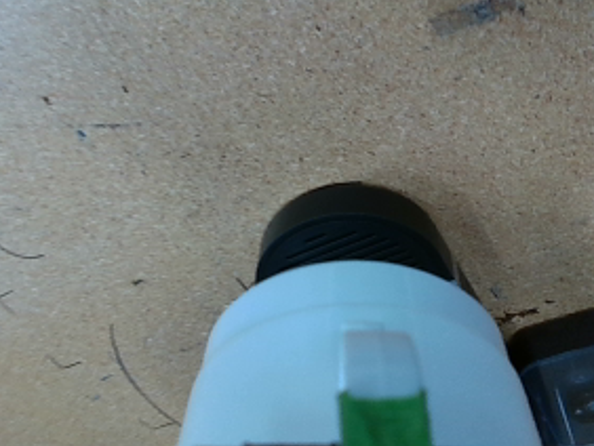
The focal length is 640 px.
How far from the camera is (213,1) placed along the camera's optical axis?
32.1 cm

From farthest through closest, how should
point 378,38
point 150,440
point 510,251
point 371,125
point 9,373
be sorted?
point 150,440 > point 9,373 > point 510,251 > point 371,125 > point 378,38

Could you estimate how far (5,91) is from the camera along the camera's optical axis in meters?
0.364

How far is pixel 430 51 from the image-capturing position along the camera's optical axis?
1.081 ft

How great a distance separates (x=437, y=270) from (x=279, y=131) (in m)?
0.125

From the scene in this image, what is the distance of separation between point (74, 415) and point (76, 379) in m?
0.052

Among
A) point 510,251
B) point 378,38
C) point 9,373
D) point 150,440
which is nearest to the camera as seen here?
point 378,38

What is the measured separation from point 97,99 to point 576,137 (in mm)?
265

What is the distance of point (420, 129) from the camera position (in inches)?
14.12

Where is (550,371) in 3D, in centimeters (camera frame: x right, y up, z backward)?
(16.7, -9.8, -42.4)

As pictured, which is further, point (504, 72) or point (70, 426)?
point (70, 426)

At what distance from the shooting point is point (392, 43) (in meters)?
0.328

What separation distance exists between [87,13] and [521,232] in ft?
0.913

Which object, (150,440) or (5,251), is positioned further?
(150,440)

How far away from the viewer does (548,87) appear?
33.7 cm

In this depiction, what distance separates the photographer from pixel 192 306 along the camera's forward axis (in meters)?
0.464

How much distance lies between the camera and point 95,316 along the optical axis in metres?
0.478

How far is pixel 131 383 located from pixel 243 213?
20.9 centimetres

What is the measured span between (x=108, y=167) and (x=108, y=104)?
0.143ft

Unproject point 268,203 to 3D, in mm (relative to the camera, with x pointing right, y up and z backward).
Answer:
(-18, 12, -399)

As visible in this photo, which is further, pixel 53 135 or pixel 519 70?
pixel 53 135

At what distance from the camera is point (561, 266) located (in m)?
0.415

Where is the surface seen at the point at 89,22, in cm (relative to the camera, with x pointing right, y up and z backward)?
(-10.6, 10.3, -33.4)
